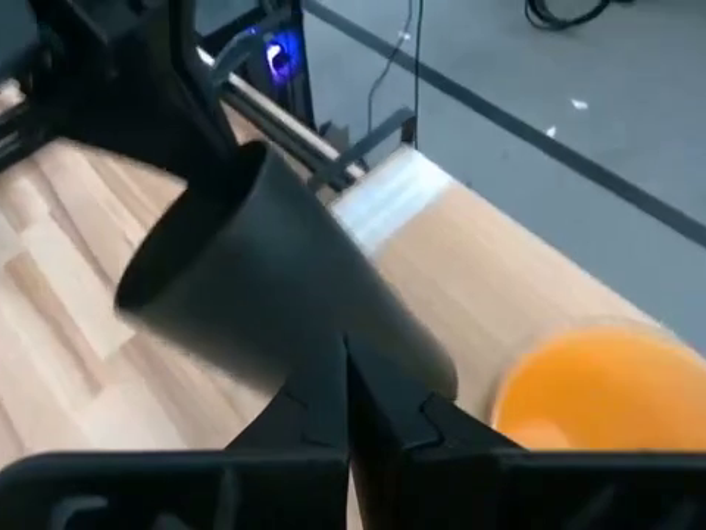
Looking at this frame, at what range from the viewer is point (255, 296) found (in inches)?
5.79

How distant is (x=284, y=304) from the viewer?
0.153m

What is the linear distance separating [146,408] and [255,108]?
1.226ft

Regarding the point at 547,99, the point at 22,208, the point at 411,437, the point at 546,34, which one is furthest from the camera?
the point at 546,34

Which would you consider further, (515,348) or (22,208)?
(22,208)

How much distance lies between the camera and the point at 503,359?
0.286 meters

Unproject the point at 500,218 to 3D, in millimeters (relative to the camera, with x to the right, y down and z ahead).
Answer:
(98, -31, 331)

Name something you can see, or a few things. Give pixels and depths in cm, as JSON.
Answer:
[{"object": "orange mug", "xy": [615, 390], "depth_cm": 19.1}, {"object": "black cup", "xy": [277, 295], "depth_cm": 15.1}]

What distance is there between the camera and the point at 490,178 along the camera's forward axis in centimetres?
156.7

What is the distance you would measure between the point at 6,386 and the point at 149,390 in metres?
0.143

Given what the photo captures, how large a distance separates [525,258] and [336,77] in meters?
1.718

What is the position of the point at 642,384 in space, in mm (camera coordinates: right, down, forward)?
(106, 44, 186)

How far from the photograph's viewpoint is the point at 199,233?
18.5cm

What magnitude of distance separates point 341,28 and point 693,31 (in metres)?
1.311

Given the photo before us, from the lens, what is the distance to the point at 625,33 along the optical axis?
1.900 m

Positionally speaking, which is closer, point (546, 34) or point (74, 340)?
point (74, 340)

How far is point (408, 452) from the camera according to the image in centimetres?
6.1

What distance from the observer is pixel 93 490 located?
34 millimetres
